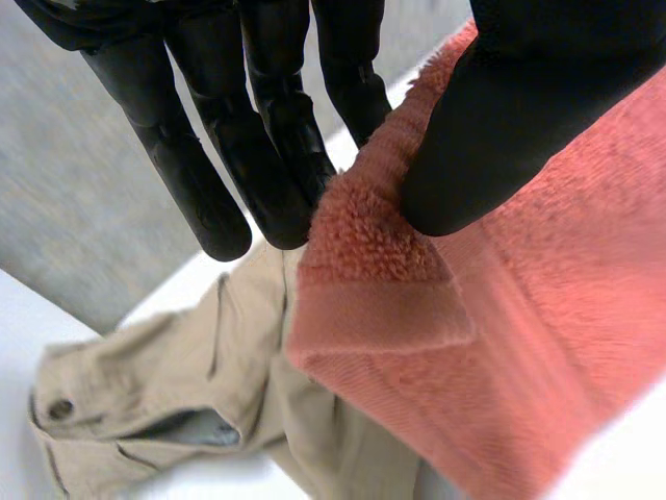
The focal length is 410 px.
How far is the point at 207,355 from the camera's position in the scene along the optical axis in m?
0.35

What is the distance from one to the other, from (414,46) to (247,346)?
2.025ft

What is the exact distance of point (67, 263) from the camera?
0.60 m

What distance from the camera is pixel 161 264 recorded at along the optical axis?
658mm

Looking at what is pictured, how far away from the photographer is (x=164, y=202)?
2.053ft

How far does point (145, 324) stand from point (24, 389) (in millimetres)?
137

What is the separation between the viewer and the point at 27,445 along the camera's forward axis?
35.7 cm

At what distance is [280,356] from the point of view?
0.30 meters

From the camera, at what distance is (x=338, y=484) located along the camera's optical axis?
246 millimetres

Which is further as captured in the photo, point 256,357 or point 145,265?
point 145,265

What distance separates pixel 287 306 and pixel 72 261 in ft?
1.36

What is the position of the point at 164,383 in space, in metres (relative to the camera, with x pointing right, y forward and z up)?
(-0.147, 0.354, -0.114)

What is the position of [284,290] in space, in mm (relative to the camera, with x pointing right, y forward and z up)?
(-48, 395, -35)

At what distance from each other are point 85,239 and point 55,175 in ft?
0.32

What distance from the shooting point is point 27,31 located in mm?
489

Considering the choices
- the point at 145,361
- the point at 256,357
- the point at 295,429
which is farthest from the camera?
the point at 145,361

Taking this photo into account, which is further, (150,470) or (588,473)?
(150,470)

